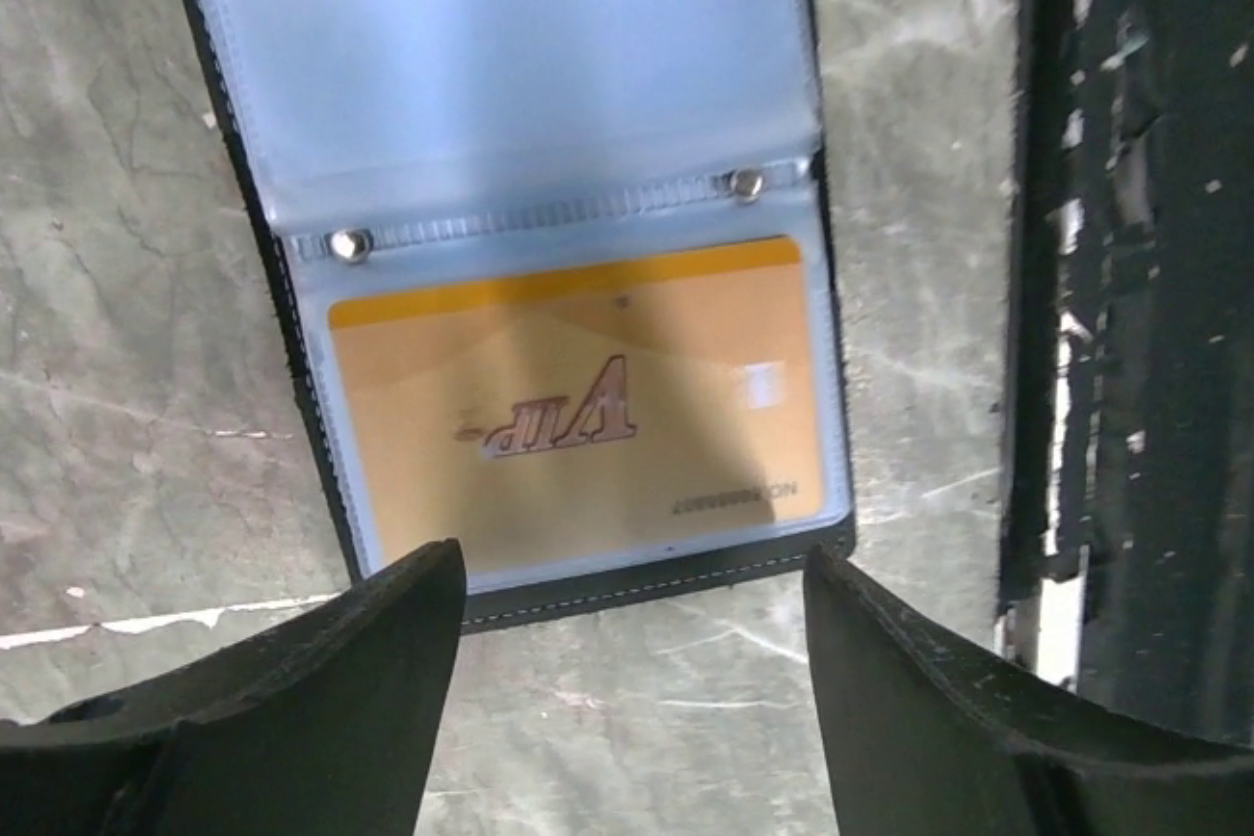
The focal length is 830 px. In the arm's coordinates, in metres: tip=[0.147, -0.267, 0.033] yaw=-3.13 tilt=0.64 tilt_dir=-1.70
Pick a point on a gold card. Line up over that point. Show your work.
Gold card: at (586, 422)
Where the gripper would land: (628, 538)
Offset right in the picture ≈ -0.008 m
Offset up in the picture ≈ 0.023 m
Picture right, in the arm's axes = (cos(yaw), sin(yaw)) = (cos(-3.13), sin(-3.13)) = (-1.000, -0.012)
Picture up, in the arm's axes = (-sin(yaw), cos(yaw)) = (0.012, -1.000)
Move = offset right × picture right + offset up × picture up = -0.008 × (-1.000, -0.012) + 0.023 × (0.012, -1.000) = (0.008, -0.023) m
Goal = tip + move = (0.147, -0.267) + (0.008, -0.023) = (0.155, -0.290) m
Length of the move = √(0.008² + (-0.023)²) = 0.024 m
Lined up already (within 0.02 m)? 0.024 ≥ 0.02, so no
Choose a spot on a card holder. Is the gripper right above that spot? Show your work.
Card holder: at (540, 222)
Where the gripper would land: (628, 538)
Offset right in the picture ≈ -0.015 m
Offset up in the picture ≈ 0.059 m
Picture right, in the arm's axes = (cos(yaw), sin(yaw)) = (cos(-3.13), sin(-3.13)) = (-1.000, -0.012)
Picture up, in the arm's axes = (-sin(yaw), cos(yaw)) = (0.012, -1.000)
Move = offset right × picture right + offset up × picture up = -0.015 × (-1.000, -0.012) + 0.059 × (0.012, -1.000) = (0.016, -0.059) m
Goal = tip + move = (0.147, -0.267) + (0.016, -0.059) = (0.163, -0.326) m
Length of the move = √(0.016² + (-0.059)²) = 0.061 m
Lined up (within 0.02 m)? 0.061 ≥ 0.02, so no
